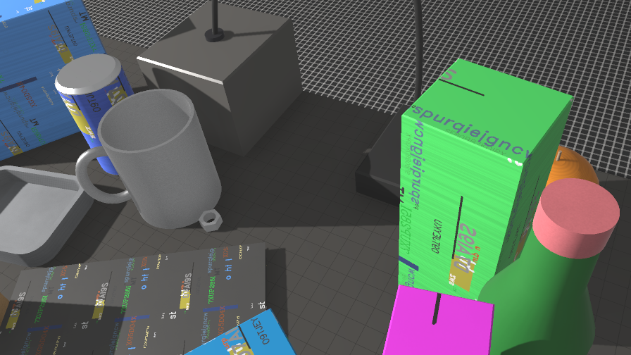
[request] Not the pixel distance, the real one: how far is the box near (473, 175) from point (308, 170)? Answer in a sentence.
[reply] They're about 27.9 centimeters apart.
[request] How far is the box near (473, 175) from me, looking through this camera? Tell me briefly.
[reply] Close to 30.8 centimeters.
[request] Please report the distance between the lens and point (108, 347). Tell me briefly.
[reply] 43.9 centimeters or so.
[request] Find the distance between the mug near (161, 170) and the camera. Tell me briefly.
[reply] Looks like 47.4 centimeters.
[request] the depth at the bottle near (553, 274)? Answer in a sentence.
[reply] I'd estimate 23.1 centimeters.
